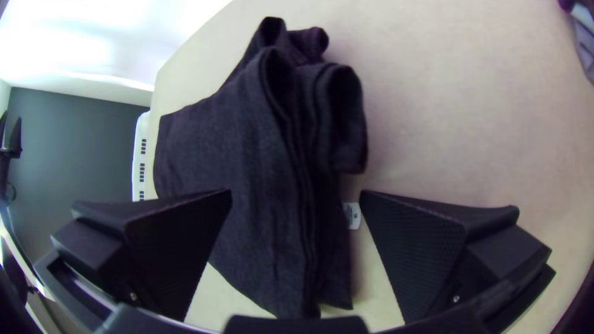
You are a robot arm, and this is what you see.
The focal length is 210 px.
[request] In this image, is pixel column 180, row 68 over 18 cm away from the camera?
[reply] Yes
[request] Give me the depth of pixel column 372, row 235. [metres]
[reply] 0.091
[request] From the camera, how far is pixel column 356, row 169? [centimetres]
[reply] 9.6
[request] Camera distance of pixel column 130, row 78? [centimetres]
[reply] 74.1
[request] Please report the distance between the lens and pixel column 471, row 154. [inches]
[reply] 3.0
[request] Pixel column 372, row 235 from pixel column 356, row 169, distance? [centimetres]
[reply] 3.4
